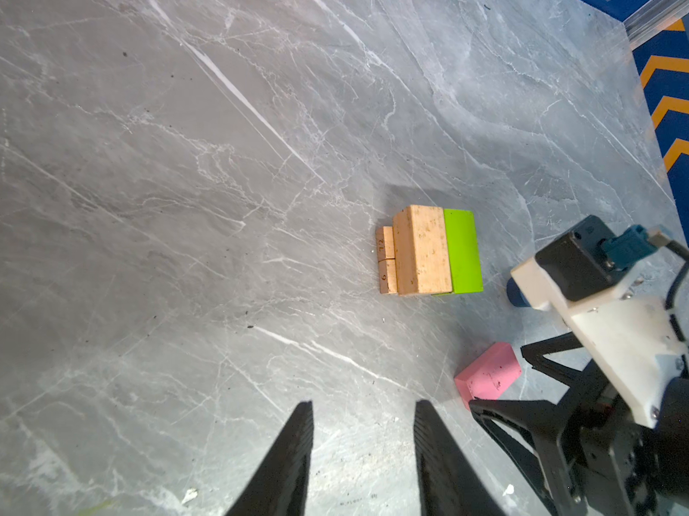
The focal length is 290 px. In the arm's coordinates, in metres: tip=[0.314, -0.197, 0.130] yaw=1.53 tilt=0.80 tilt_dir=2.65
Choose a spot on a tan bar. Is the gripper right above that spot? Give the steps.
Tan bar: pixel (423, 255)
Where the gripper would land: (291, 373)
Offset right in the image: about 0.078 m
Offset up in the image: about 0.074 m
Image right, in the arm's axes = (cos(yaw), sin(yaw)) = (cos(1.53), sin(1.53)) = (0.041, 0.999)
Image up, in the arm's axes = (-sin(yaw), cos(yaw)) = (-0.999, 0.041)
Move = offset right * image right + offset up * image up = 0.078 * (0.041, 0.999) + 0.074 * (-0.999, 0.041) = (-0.071, 0.081) m
New position = tip + move = (0.314, -0.197) + (-0.071, 0.081) = (0.243, -0.116) m
Length of the move = sqrt((-0.071)^2 + 0.081^2) = 0.108 m
Lined up (within 0.02 m)? 0.108 >= 0.02, so no
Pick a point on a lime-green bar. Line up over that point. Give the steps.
Lime-green bar: pixel (462, 253)
Where the gripper would land: (291, 373)
Offset right in the image: about 0.115 m
Offset up in the image: about 0.079 m
Image right, in the arm's axes = (cos(yaw), sin(yaw)) = (cos(1.53), sin(1.53)) = (0.041, 0.999)
Image up, in the arm's axes = (-sin(yaw), cos(yaw)) = (-0.999, 0.041)
Move = offset right * image right + offset up * image up = 0.115 * (0.041, 0.999) + 0.079 * (-0.999, 0.041) = (-0.074, 0.118) m
New position = tip + move = (0.314, -0.197) + (-0.074, 0.118) = (0.240, -0.079) m
Length of the move = sqrt((-0.074)^2 + 0.118^2) = 0.139 m
Lined up before moving (within 0.02 m)? 0.139 >= 0.02, so no
